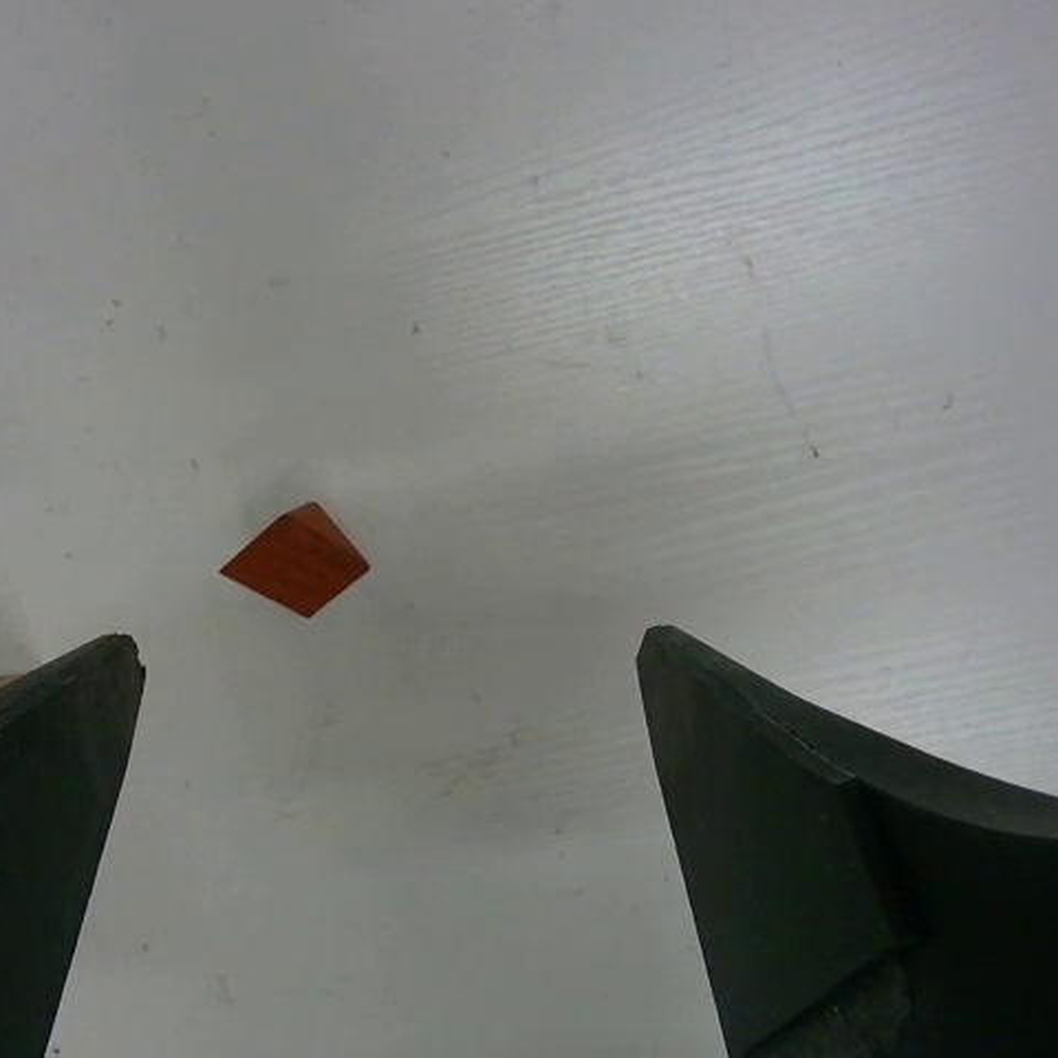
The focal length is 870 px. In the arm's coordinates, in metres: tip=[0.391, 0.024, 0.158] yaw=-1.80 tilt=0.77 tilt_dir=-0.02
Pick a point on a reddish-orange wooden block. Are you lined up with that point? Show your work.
Reddish-orange wooden block: at (298, 563)
Spot straight below the gripper: (486, 542)
Gap right in the image ≈ -0.058 m
Gap up in the image ≈ -0.004 m
Image right, in the arm's axes = (cos(yaw), sin(yaw)) = (cos(-1.80), sin(-1.80)) = (-0.227, -0.974)
Image up, in the arm's axes = (-sin(yaw), cos(yaw)) = (0.974, -0.227)
Move = gap right * image right + gap up * image up = -0.058 * (-0.227, -0.974) + (-0.004) * (0.974, -0.227) = (0.009, 0.057) m
New position = tip + move = (0.391, 0.024) + (0.009, 0.057) = (0.400, 0.081) m
Distance to move = sqrt(0.009^2 + 0.057^2) = 0.058 m
Lined up (within 0.02 m)? 0.058 >= 0.02, so no
